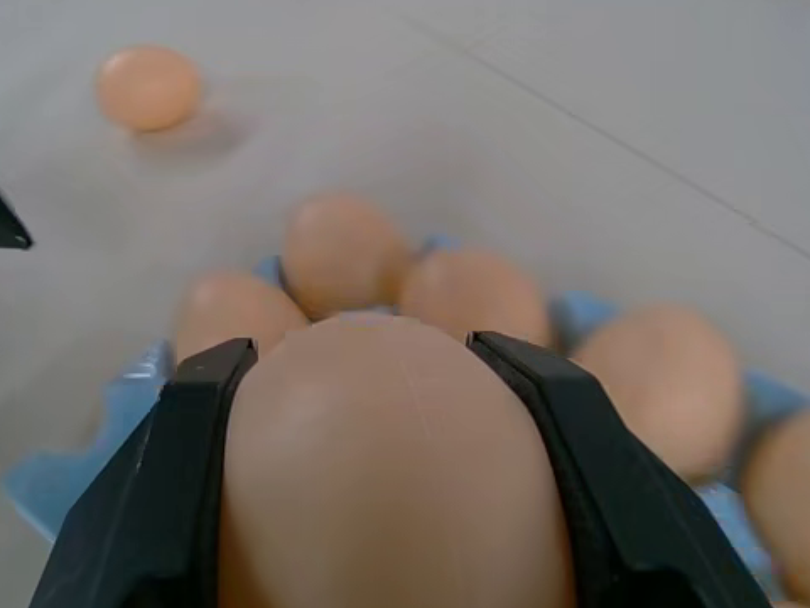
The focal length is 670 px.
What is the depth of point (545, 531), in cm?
6.2
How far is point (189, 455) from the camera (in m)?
0.066
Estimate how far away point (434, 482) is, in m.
0.061
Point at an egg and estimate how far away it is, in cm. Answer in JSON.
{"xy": [397, 553], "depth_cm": 5.8}
